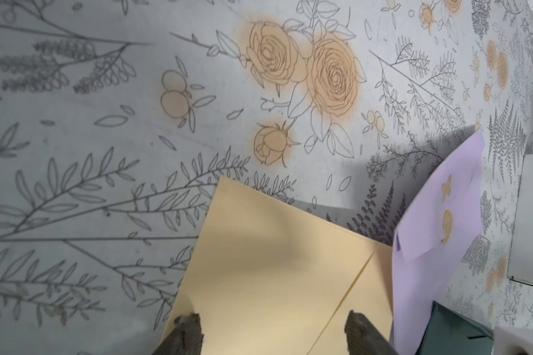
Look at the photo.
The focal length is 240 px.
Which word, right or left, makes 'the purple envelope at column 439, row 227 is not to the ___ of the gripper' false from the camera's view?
right
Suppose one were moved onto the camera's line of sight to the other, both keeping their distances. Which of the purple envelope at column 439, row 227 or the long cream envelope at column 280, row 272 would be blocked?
the purple envelope
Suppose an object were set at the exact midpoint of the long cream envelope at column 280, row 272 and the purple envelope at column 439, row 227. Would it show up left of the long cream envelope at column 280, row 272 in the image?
no
